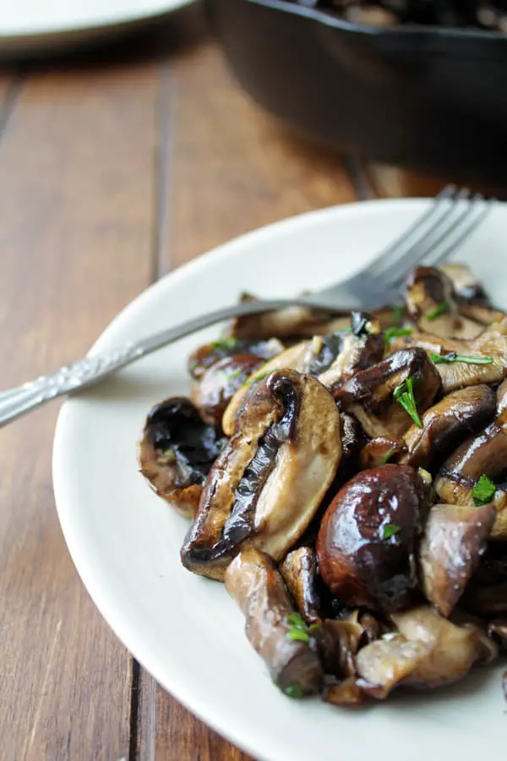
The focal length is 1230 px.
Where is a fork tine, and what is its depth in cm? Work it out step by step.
Pixel: (426, 241)
Endpoints: (384, 283), (469, 190)
Size in the image = sqrt((469 - 384)^2 + (283 - 190)^2) = 126 px
Actual size ≈ 3.5 cm
Distance from the camera = focal length * actual size / size in the image = 1230 * 3.5 / 126 = 34.2 cm
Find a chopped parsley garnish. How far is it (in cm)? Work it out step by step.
Pixel: (459, 358)
Endpoints: (429, 357), (492, 360)
Size in the image = sqrt((492 - 429)^2 + (360 - 357)^2) = 63 px
Actual size ≈ 1.4 cm
Distance from the camera = focal length * actual size / size in the image = 1230 * 1.4 / 63 = 27.3 cm
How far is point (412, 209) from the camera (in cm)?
35.4
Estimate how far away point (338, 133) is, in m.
0.403
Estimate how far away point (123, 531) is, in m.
0.264
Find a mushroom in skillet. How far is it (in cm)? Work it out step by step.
Pixel: (267, 474)
Endpoints: (208, 576), (319, 383)
Size in the image = sqrt((319 - 208)^2 + (576 - 383)^2) = 223 px
Actual size ≈ 4.5 cm
Distance from the camera = focal length * actual size / size in the image = 1230 * 4.5 / 223 = 24.8 cm
